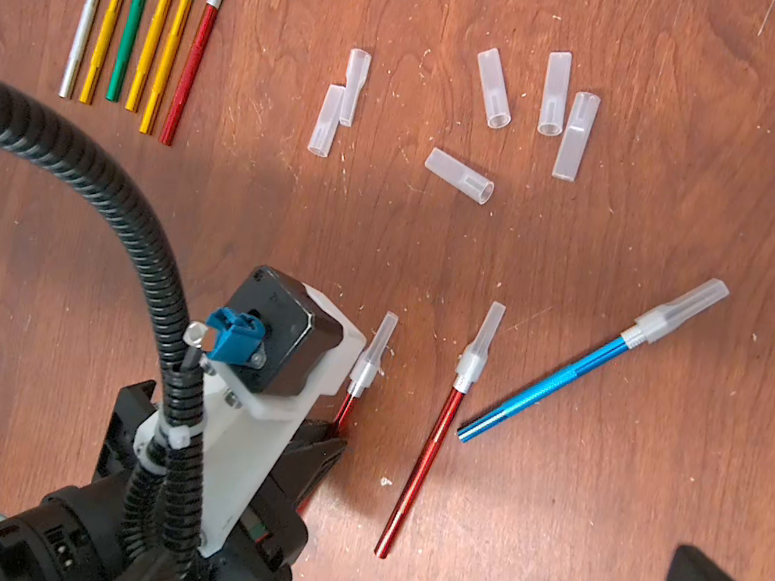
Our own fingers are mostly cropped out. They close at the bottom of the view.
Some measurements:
**How far forward along the tool axis does the translucent cap at <476, 356> sit relative to the gripper's fingertips (cm)? Format: JSON**
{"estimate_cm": 15.8}

**The translucent cap at <476, 356> sits on which side of the fingers, left or right? Format: JSON**
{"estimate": "right"}

